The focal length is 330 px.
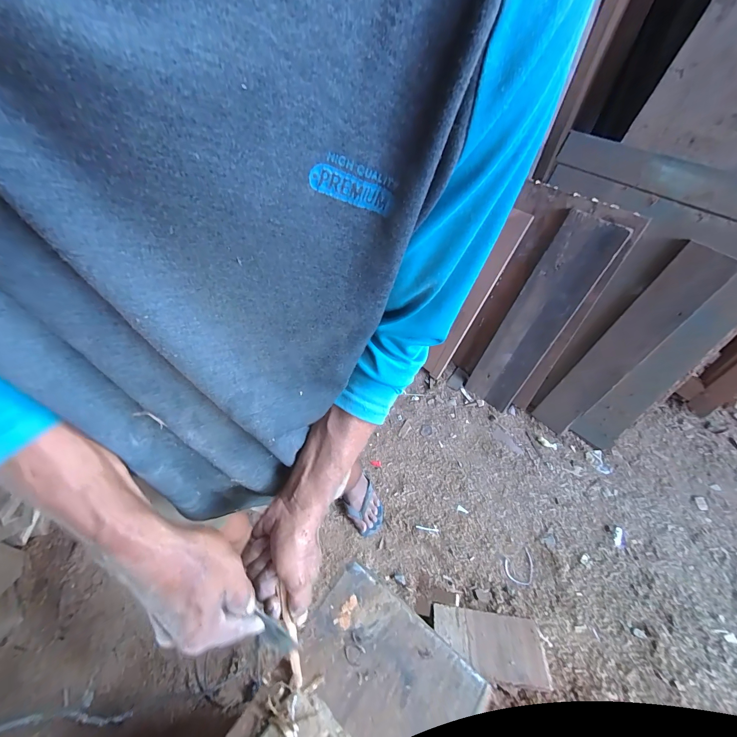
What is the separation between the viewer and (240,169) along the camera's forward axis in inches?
5.29

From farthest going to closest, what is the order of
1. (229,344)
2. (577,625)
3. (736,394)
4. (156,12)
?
(736,394) → (577,625) → (229,344) → (156,12)

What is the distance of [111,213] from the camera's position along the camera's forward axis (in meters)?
0.14

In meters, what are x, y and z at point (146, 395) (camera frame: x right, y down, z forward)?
(-0.161, 0.020, 0.238)

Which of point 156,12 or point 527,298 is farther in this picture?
point 527,298

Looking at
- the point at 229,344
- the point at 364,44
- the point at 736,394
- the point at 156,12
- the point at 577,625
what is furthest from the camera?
the point at 736,394

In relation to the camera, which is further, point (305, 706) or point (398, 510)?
point (398, 510)

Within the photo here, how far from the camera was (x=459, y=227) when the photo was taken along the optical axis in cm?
20.8

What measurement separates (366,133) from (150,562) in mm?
316

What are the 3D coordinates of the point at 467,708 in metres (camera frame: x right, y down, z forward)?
(0.108, 0.372, 0.357)

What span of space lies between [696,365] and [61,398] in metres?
1.38

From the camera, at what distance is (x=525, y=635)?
2.897ft

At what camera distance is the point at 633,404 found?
108.7 centimetres

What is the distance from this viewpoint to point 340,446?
357mm

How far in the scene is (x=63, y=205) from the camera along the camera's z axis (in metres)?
0.13

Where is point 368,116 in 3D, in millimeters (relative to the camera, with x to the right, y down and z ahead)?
(0, -106, 137)

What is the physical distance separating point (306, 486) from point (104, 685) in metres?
1.10

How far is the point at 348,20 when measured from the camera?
11.5 centimetres

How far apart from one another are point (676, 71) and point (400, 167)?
49.56 inches

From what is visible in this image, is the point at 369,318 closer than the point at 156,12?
No

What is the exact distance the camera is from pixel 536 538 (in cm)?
104.4

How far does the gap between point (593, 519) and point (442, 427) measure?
0.56m

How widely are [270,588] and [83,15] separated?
16.60 inches
